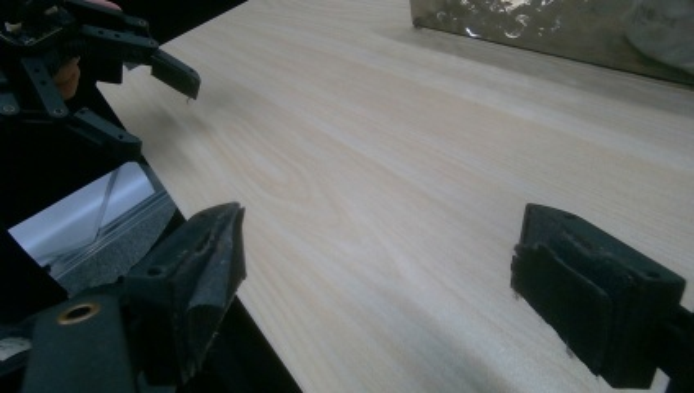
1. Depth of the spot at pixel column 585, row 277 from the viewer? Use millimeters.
73
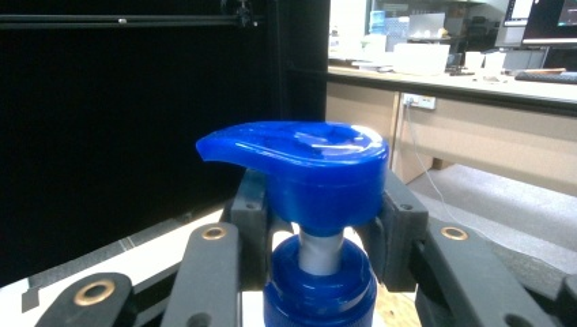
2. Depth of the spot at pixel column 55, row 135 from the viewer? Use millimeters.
1015
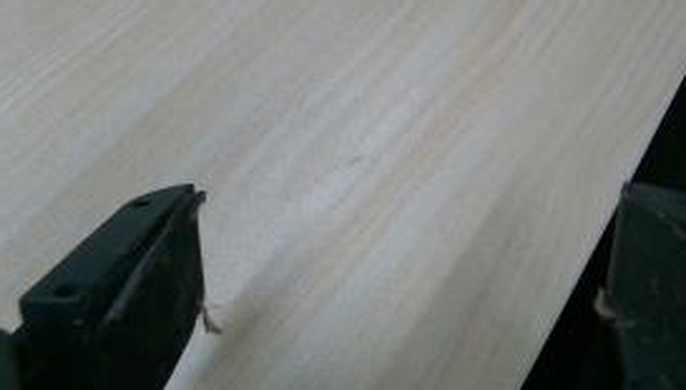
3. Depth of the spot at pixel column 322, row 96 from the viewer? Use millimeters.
144
